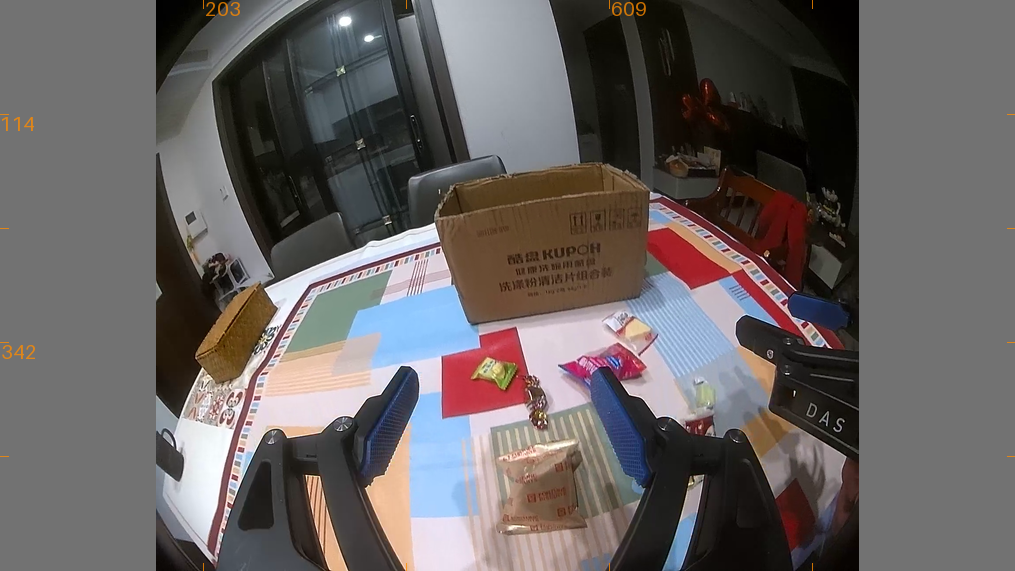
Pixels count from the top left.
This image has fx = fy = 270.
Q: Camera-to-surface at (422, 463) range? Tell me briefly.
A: The surface at (422, 463) sits about 214 mm away.
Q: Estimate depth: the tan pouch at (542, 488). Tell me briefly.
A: 154 mm.
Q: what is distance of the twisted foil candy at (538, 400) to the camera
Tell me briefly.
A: Maybe 232 mm.
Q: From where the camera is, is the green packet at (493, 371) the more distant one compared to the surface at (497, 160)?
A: No
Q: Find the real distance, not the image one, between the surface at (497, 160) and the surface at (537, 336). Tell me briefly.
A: Estimated: 792 mm.
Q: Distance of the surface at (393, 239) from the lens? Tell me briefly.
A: I'd say 689 mm.
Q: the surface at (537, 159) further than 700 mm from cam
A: Yes
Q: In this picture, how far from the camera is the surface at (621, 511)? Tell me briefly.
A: About 147 mm.
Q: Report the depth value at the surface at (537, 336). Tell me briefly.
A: Roughly 315 mm.
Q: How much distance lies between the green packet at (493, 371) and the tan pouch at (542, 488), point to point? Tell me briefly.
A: Best guess: 138 mm.
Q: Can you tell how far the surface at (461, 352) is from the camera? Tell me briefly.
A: Its depth is about 318 mm.
